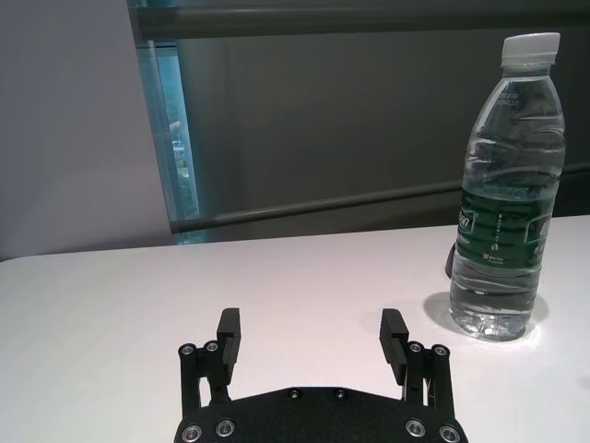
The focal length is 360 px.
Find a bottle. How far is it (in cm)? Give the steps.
Position in the image: (514, 154)
Endpoints: (478, 337), (539, 33)
Size in pixels = √((539 - 478)² + (337 - 33)²) = 310 px
True size ≈ 21.8 cm
Depth = focal length × true size / size in pixels = 360 × 21.8 / 310 = 25.3 cm
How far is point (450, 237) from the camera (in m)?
0.48
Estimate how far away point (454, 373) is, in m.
0.26
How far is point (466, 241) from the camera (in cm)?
27.1
